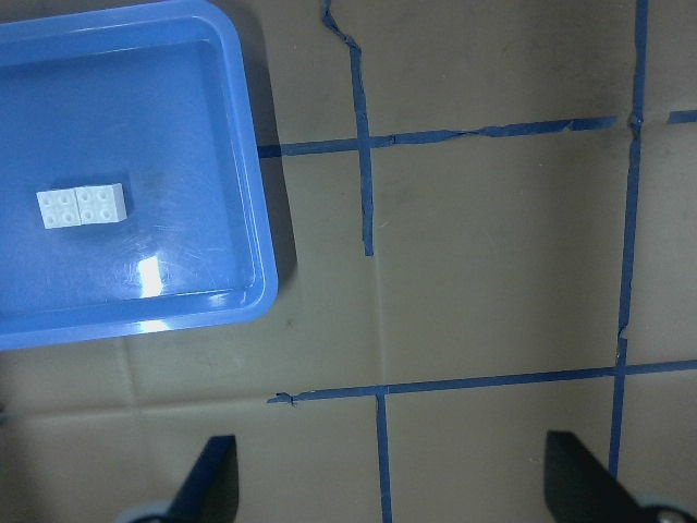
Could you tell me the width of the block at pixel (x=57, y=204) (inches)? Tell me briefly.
Around 1.3 inches across.
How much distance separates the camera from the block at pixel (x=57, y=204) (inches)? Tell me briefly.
17.0 inches or so.
